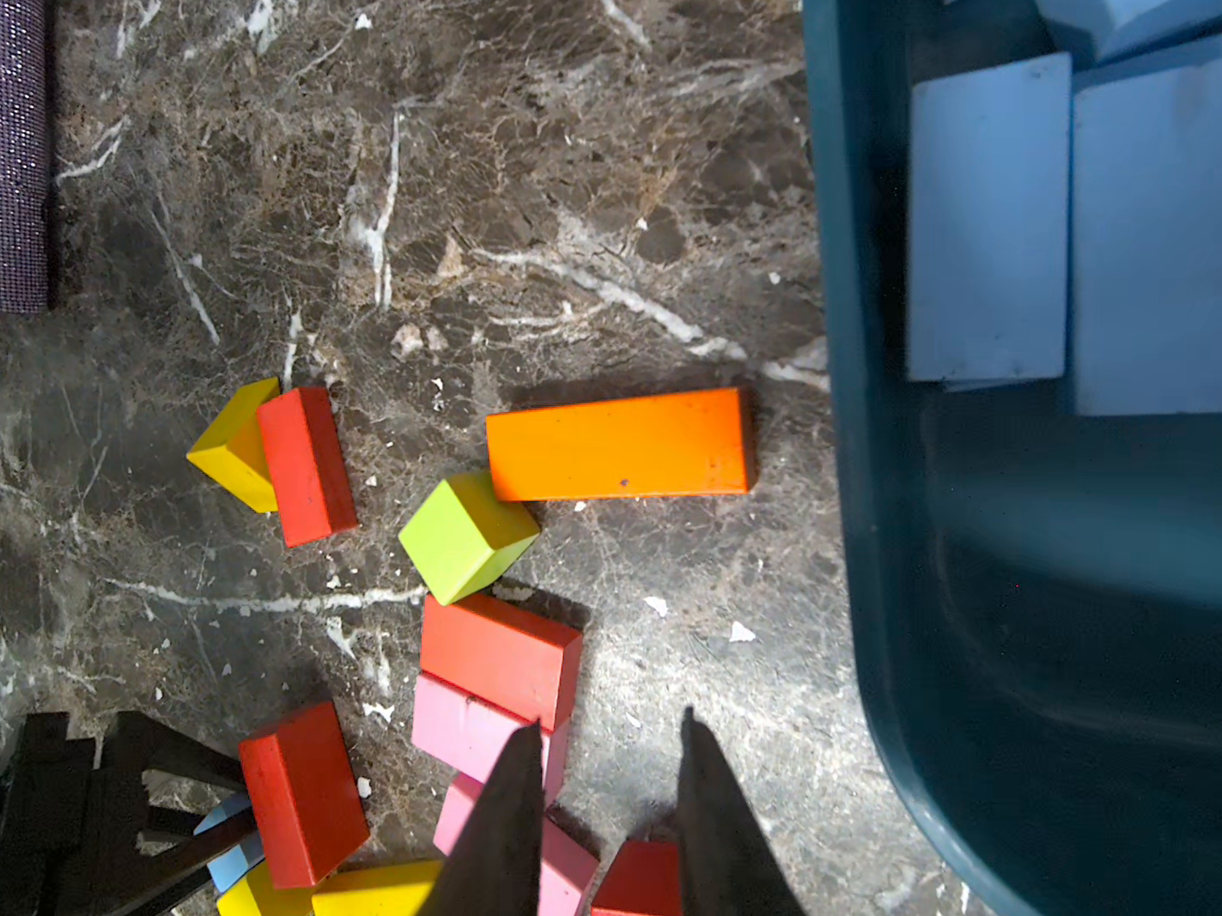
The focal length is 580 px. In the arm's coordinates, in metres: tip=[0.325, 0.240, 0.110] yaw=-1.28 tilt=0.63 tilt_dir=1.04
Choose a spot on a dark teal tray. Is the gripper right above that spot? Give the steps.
Dark teal tray: at (880, 518)
Where the gripper would land: (741, 592)
Offset right in the image ≈ 0.041 m
Offset up in the image ≈ 0.035 m
Image right, in the arm's axes = (cos(yaw), sin(yaw)) = (cos(-1.28), sin(-1.28)) = (0.287, -0.958)
Image up, in the arm's axes = (-sin(yaw), cos(yaw)) = (0.958, 0.287)
Move = offset right × image right + offset up × image up = 0.041 × (0.287, -0.958) + 0.035 × (0.958, 0.287) = (0.045, -0.029) m
New position = tip + move = (0.325, 0.240) + (0.045, -0.029) = (0.370, 0.211) m
Length of the move = √(0.045² + (-0.029)²) = 0.054 m
Lined up (within 0.02 m)? 0.054 ≥ 0.02, so no
